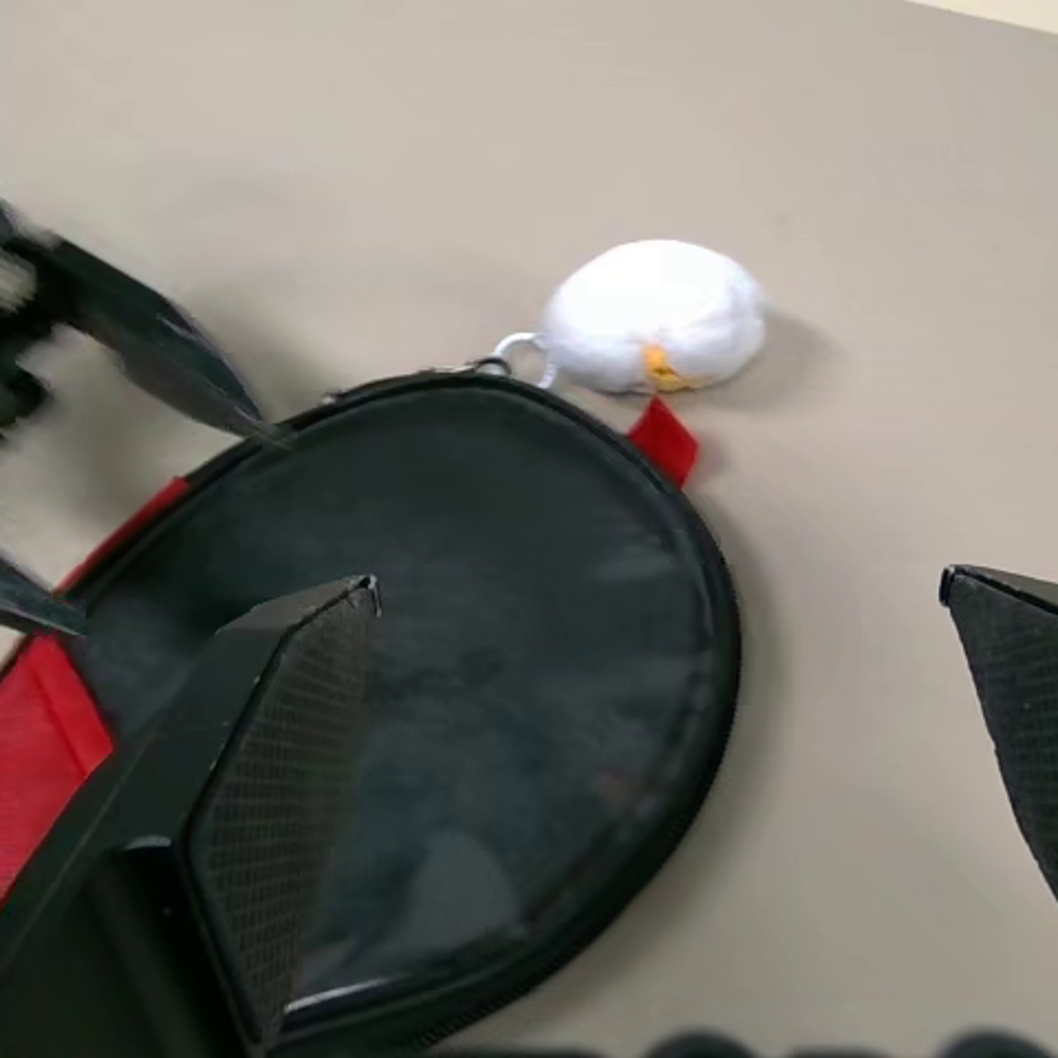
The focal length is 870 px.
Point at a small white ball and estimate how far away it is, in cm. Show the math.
Pixel: (660, 314)
Edges: (545, 316), (763, 316)
Size in pixels = 763 − 545 = 218 px
Physical size ≈ 7.0 cm
Distance from the camera = focal length × physical size / size in pixels = 870 × 7.0 / 218 = 27.9 cm
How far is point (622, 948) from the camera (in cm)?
19.6
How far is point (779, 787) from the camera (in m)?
0.211
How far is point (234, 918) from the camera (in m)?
0.065
